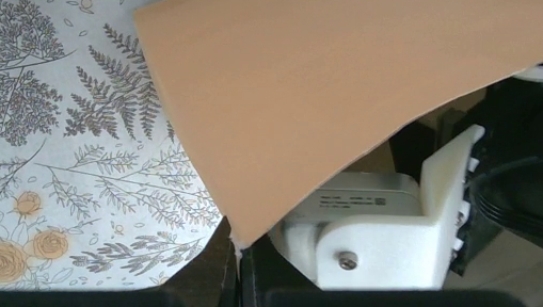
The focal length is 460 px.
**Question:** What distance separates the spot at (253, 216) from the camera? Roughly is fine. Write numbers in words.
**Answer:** One hundred seventeen millimetres.

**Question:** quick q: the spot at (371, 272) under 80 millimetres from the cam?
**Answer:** No.

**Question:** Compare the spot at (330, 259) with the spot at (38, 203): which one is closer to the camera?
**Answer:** The spot at (330, 259).

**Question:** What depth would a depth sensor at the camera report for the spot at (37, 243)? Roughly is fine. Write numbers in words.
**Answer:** Three hundred sixty-three millimetres.

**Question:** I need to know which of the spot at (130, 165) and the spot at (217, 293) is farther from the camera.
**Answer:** The spot at (130, 165).

